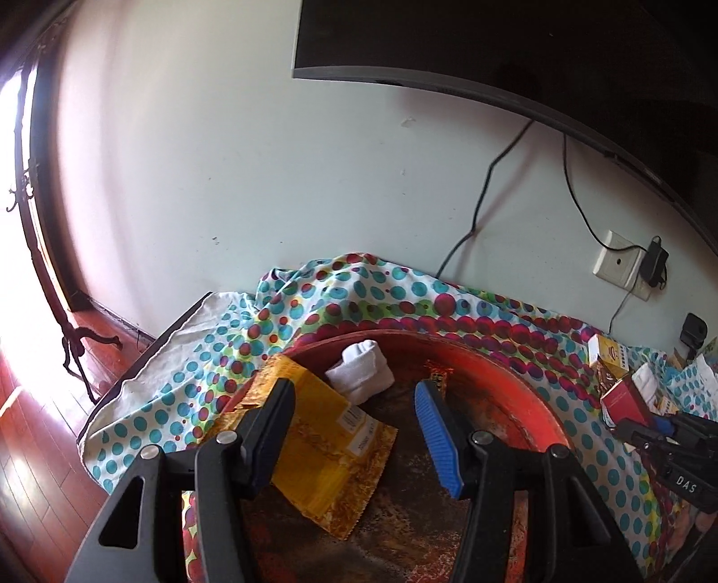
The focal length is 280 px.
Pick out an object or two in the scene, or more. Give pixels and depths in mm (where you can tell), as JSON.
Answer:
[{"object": "rolled white sock", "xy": [364, 377], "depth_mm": 241}, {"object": "dark screen", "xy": [494, 50]}, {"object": "red box", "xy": [626, 402]}, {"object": "round red tray", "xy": [507, 372], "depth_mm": 260}, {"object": "red candy", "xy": [438, 375]}, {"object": "yellow snack packet", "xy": [323, 453], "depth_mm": 191}]

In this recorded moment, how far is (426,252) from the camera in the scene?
428mm

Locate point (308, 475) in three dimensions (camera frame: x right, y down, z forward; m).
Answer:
(-0.035, 0.125, 0.179)

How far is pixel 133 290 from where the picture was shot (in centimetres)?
79.1

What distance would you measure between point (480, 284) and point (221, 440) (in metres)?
0.45

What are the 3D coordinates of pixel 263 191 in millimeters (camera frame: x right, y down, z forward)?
(-165, -214, 447)

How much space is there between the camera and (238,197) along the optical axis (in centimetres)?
46.7

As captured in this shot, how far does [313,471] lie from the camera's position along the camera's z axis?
0.596 ft

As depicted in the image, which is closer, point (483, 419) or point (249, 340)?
point (483, 419)

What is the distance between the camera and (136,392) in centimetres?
35.4

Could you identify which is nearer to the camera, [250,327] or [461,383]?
[461,383]

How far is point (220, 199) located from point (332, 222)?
248 millimetres

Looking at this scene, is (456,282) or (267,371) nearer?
(267,371)

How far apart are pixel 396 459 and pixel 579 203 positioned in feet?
1.43

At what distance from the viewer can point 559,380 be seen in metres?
0.30

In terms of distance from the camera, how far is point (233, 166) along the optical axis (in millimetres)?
432

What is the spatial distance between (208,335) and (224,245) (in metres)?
0.20

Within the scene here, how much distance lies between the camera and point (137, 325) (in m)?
0.93
